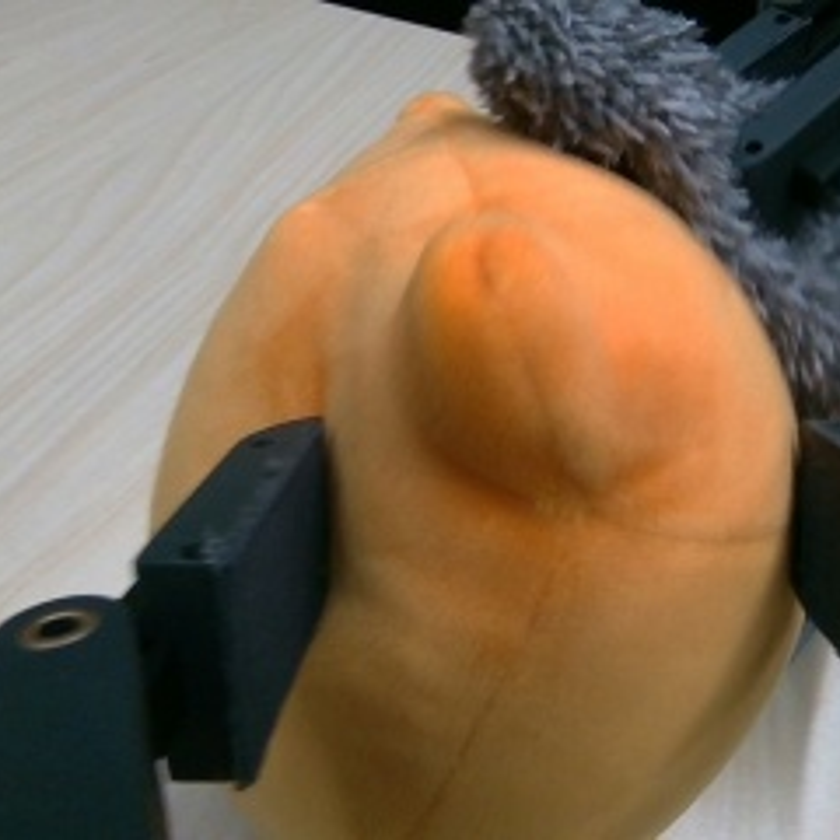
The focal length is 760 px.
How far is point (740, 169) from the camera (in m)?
0.126
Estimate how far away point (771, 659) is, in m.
0.099
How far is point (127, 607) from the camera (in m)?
0.067
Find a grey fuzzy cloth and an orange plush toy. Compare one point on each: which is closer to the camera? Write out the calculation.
Grey fuzzy cloth: pixel (603, 78), depth ≈ 11.9 cm
Orange plush toy: pixel (481, 309), depth ≈ 7.9 cm
Comparison: 7.9 < 11.9
Closer to the camera: orange plush toy
